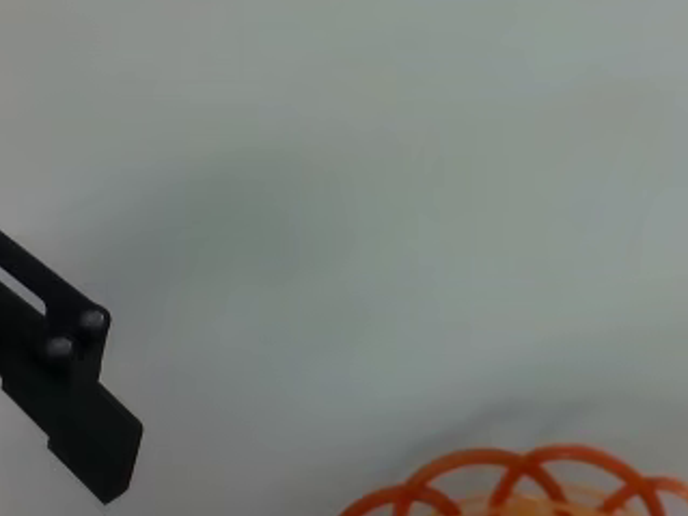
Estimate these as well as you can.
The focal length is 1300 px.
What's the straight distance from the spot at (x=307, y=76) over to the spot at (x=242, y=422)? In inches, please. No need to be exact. 6 in
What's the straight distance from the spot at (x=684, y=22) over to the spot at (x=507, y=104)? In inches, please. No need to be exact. 3 in
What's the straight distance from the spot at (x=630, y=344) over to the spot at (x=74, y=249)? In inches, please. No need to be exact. 8 in
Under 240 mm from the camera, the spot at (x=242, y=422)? Nope
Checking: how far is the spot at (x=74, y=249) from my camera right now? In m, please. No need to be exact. 0.48 m
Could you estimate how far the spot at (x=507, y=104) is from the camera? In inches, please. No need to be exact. 19 in
